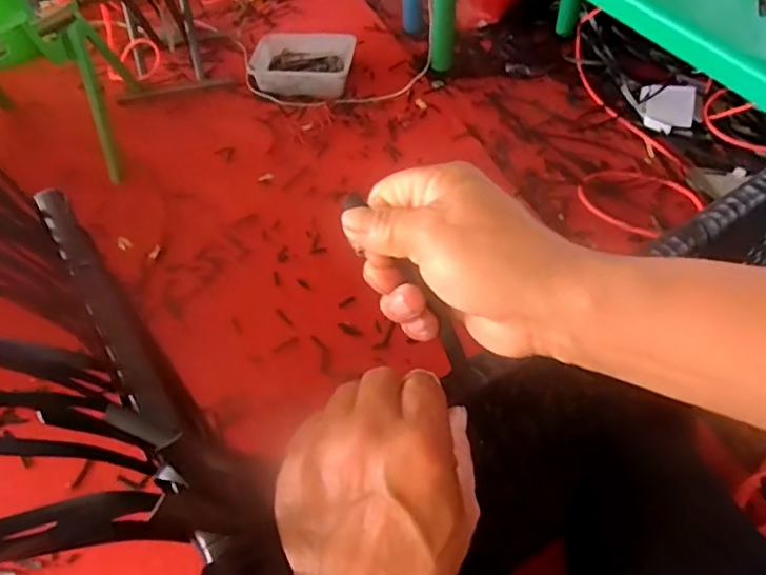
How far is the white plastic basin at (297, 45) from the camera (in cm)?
166.5
